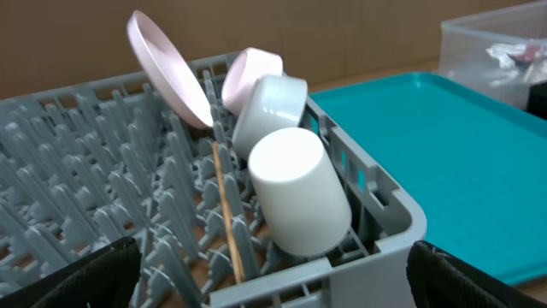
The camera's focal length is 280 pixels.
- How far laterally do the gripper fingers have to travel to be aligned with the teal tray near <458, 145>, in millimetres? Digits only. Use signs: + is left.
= -252
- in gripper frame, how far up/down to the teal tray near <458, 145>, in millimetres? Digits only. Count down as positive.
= 81
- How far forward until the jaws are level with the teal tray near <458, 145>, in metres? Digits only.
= 0.274
